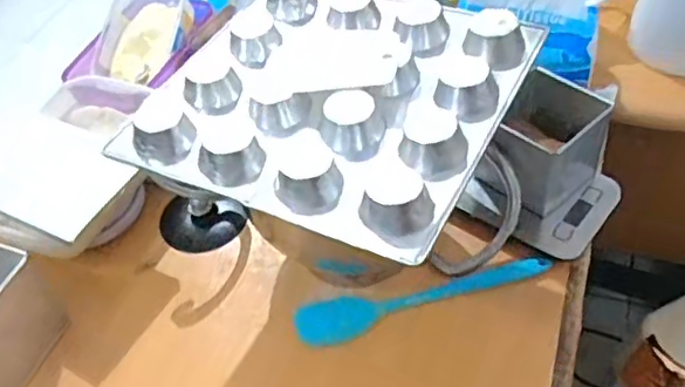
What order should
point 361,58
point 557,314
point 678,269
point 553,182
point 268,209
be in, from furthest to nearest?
point 678,269, point 553,182, point 557,314, point 361,58, point 268,209

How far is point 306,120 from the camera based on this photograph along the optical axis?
0.588m

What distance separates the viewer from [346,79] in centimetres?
61.1

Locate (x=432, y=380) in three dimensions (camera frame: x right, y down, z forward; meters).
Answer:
(0.088, 0.183, 0.670)

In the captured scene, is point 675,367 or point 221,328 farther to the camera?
point 675,367

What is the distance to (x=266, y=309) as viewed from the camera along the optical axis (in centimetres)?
70.1

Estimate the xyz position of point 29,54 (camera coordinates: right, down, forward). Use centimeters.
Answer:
(-105.1, -46.6, 225.4)

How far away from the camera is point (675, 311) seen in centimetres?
102.2

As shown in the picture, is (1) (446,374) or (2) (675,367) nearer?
(1) (446,374)

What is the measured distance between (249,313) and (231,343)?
36mm

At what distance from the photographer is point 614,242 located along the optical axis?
51.21 inches

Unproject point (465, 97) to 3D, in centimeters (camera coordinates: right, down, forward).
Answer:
(10.2, -7.9, 56.4)

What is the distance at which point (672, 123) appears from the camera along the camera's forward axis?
87.6 centimetres

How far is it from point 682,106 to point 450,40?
1.333ft

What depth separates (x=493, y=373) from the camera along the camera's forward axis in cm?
66.2

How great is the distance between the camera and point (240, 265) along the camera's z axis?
2.445ft

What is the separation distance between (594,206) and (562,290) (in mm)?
105

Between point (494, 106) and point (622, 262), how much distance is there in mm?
925

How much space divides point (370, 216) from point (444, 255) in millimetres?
259

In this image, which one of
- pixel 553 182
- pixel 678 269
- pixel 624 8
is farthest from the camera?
pixel 678 269

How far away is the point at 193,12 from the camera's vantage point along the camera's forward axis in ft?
3.185

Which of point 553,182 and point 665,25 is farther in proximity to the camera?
point 665,25

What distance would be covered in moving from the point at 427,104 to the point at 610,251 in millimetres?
923
